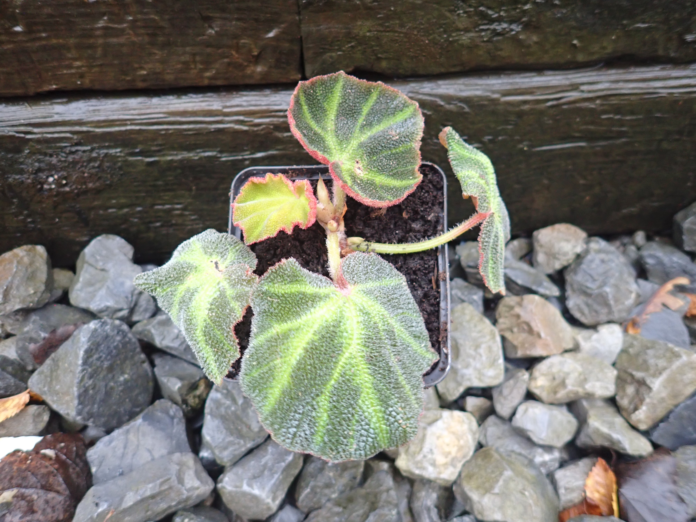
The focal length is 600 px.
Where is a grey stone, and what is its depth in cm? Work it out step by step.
Pixel: (97, 376)
Opposite edges: (29, 387), (149, 366)
Size in the image = √((149 − 29)² + (387 − 366)²) = 122 px
Real size ≈ 6.3 cm
Depth = focal length × real size ÷ size in the image = 600 × 6.3 ÷ 122 = 31.0 cm
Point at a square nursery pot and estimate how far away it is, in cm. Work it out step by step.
Pixel: (373, 229)
Opposite edges: (231, 206), (448, 273)
Size in the image = √((448 − 231)² + (273 − 206)²) = 227 px
Real size ≈ 10.0 cm
Depth = focal length × real size ÷ size in the image = 600 × 10.0 ÷ 227 = 26.4 cm
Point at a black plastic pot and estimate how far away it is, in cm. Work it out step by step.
Pixel: (443, 251)
Opposite edges: (248, 168), (449, 318)
Size in the image = √((449 − 248)² + (318 − 168)²) = 251 px
Real size ≈ 11.3 cm
Depth = focal length × real size ÷ size in the image = 600 × 11.3 ÷ 251 = 27.0 cm
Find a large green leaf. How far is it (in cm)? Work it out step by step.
Pixel: (337, 358)
Opposite edges: (323, 276), (352, 457)
Size in the image = √((352 − 323)² + (457 − 276)²) = 183 px
Real size ≈ 6.4 cm
Depth = focal length × real size ÷ size in the image = 600 × 6.4 ÷ 183 = 21.0 cm
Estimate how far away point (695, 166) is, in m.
0.35
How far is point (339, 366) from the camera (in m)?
0.20
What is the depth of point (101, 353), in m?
0.31
